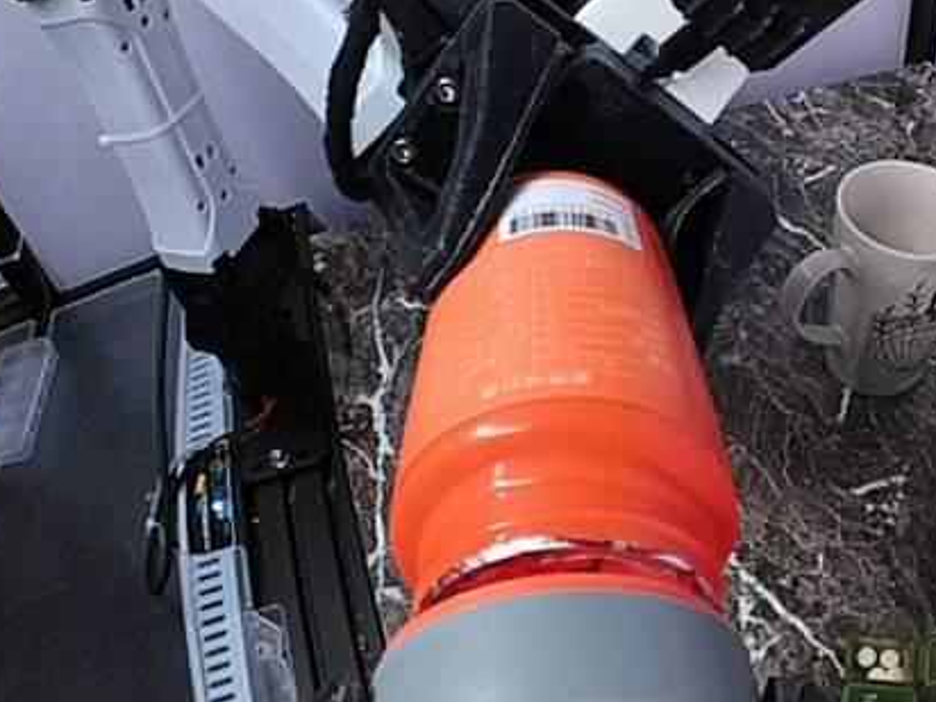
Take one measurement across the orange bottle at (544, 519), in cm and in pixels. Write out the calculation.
Actual size ≈ 5.1 cm
Endpoints: (391, 538), (734, 497)
Size in the image = √((734 − 391)² + (538 − 497)²) = 345 px
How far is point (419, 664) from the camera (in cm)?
8.0
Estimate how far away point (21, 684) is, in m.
0.41
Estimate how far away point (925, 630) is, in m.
0.39
